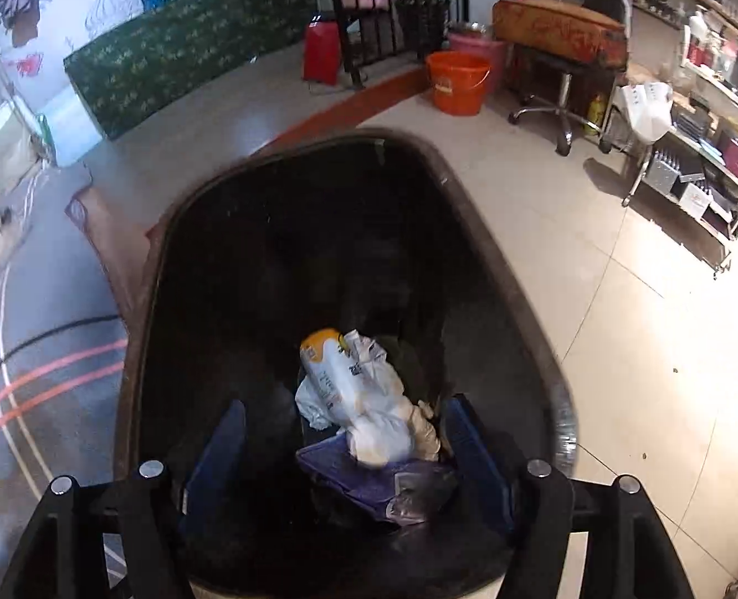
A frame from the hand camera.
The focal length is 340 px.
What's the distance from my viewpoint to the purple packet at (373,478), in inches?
12.1 in
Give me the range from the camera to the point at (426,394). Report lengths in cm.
41.3 cm
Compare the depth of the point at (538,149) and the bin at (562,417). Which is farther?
the point at (538,149)
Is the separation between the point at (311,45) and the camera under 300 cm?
yes
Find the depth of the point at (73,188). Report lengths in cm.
22.9 cm
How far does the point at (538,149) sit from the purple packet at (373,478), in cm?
141.8 cm
